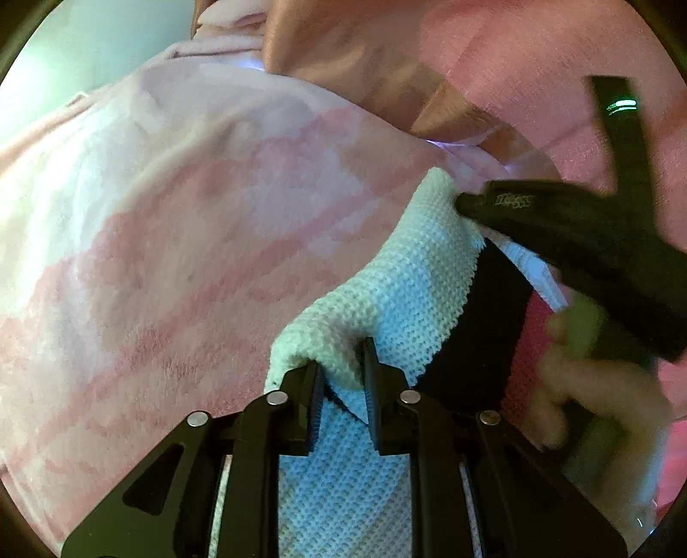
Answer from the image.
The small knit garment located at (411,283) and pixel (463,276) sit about 4 centimeters from each other.
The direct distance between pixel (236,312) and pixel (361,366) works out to 6 centimeters.
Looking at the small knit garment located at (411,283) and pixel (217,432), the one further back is the small knit garment located at (411,283).
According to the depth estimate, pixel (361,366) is 10 centimeters from the camera.
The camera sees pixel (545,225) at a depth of 7 centimeters.
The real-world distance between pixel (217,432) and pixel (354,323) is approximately 7 centimeters.
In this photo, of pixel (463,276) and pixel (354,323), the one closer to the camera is pixel (354,323).
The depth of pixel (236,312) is 11 centimeters.
